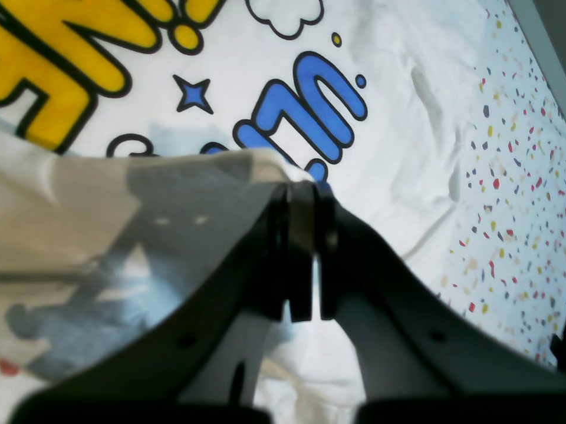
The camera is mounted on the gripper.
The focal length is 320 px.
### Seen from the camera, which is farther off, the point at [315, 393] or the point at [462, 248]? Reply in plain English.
The point at [462, 248], it's more distant.

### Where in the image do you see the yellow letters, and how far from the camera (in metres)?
[48, 53], 0.156 m

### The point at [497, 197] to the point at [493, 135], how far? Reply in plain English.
Just about 0.071 m.

